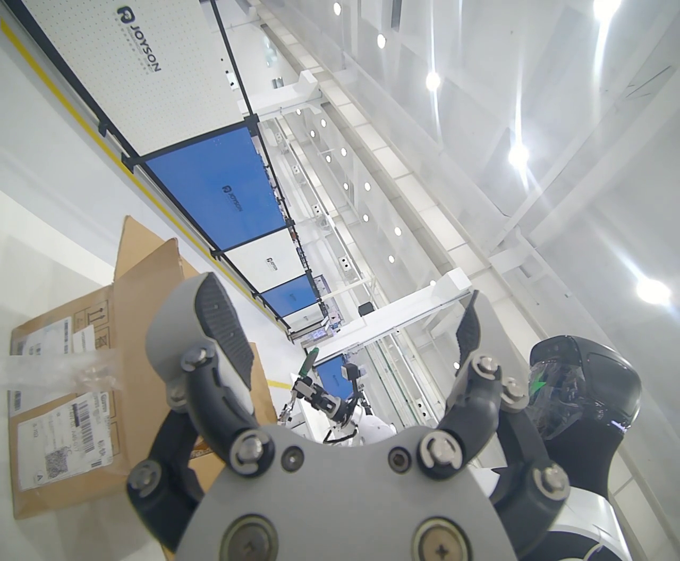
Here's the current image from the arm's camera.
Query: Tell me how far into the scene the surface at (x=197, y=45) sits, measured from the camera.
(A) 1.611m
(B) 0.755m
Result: A
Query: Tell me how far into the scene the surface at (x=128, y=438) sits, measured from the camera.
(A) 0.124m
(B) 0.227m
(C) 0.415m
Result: B
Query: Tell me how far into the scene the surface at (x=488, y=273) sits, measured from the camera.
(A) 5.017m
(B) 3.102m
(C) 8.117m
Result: A
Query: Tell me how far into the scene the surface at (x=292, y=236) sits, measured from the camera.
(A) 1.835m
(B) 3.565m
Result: B
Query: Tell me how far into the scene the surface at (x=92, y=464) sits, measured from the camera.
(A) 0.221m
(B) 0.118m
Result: A
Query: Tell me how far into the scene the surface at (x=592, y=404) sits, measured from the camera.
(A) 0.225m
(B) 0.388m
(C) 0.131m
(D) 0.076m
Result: B
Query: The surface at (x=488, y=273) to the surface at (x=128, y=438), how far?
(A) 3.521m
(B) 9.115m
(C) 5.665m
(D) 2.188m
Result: C
